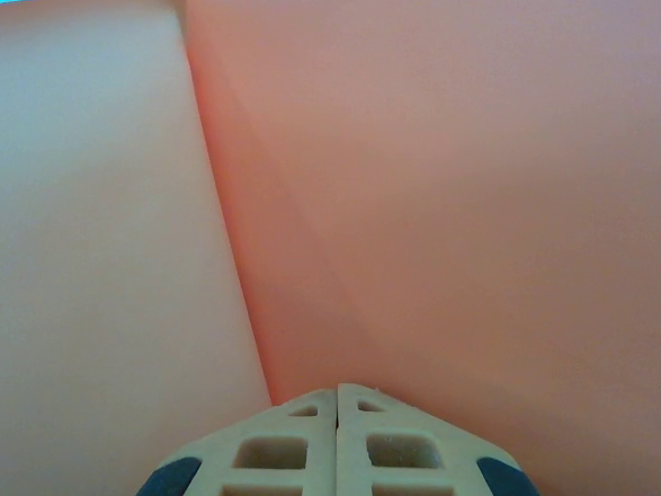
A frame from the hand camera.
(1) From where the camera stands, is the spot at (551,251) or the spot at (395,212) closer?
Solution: the spot at (551,251)
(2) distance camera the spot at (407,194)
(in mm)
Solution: 85 millimetres
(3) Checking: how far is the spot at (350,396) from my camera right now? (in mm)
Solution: 85 millimetres
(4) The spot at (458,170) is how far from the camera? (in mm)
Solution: 77 millimetres
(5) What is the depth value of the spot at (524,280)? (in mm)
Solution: 70 millimetres
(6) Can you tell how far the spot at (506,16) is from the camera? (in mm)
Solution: 67 millimetres
